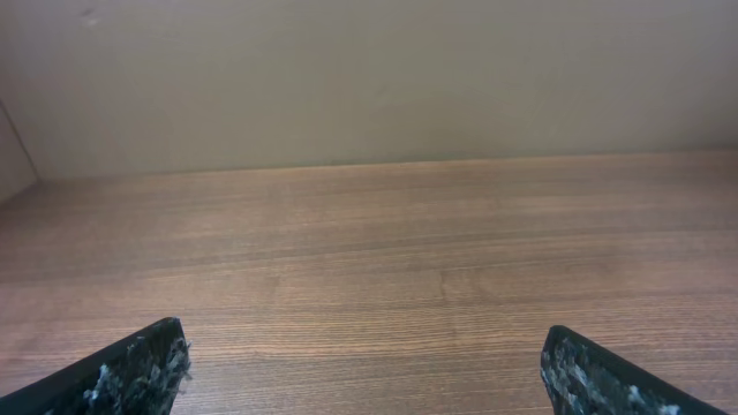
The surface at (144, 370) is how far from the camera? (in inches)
3.1 inches
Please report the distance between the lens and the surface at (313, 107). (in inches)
23.3 inches
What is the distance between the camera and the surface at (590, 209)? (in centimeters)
47.3 centimeters
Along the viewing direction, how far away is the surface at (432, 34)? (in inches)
21.3 inches
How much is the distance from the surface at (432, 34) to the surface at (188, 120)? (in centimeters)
40.2 centimeters
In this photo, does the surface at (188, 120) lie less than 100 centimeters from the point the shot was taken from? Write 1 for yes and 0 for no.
1
